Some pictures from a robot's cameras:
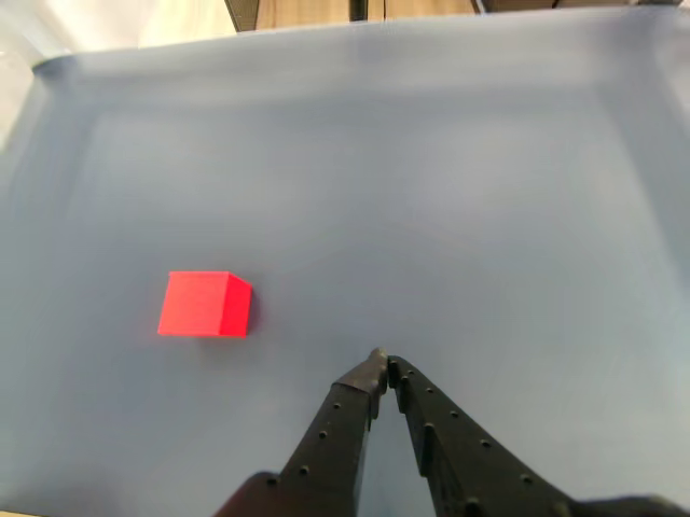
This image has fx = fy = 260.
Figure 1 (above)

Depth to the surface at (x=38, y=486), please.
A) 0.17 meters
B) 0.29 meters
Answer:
A) 0.17 meters
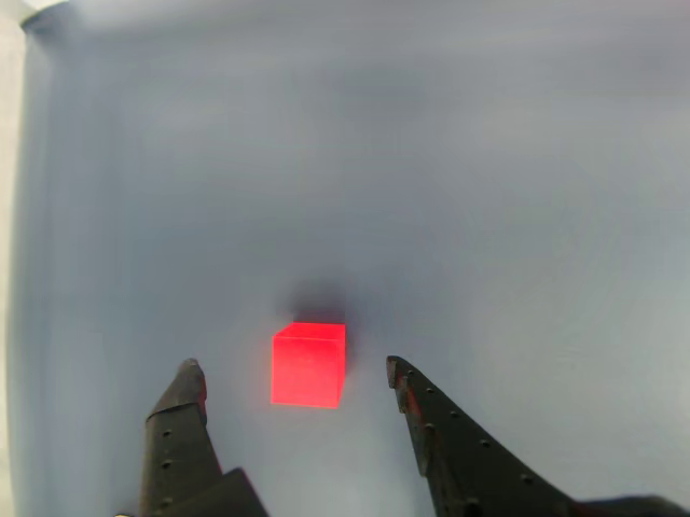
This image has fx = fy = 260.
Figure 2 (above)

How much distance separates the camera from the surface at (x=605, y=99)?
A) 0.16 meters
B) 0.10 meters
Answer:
A) 0.16 meters
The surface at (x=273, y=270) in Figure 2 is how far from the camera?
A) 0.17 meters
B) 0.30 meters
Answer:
A) 0.17 meters
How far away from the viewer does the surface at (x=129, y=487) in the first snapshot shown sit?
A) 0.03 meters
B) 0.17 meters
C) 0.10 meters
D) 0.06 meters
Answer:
B) 0.17 meters
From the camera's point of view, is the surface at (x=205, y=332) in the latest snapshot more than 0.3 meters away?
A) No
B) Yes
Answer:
A) No
